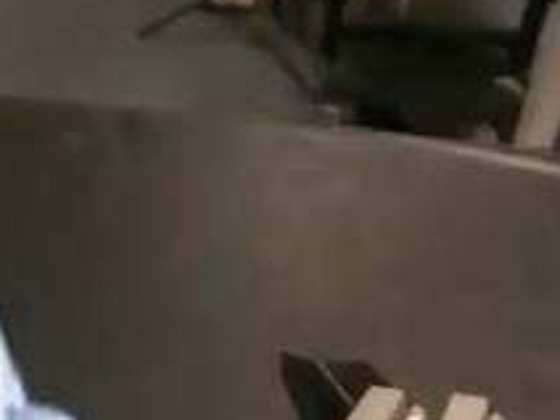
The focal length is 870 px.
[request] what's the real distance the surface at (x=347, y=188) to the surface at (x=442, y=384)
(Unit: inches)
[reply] Best guess: 5.3 inches.
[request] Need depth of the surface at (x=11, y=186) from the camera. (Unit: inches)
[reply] That's 17.6 inches.
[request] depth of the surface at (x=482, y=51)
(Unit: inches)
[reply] It's roughly 95.4 inches from the lens.
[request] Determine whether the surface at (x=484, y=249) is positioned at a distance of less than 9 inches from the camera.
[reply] nope
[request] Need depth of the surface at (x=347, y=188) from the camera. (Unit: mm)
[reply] Roughly 482 millimeters from the viewpoint.
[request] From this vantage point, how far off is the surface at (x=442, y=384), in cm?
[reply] It's 38.1 centimeters away.
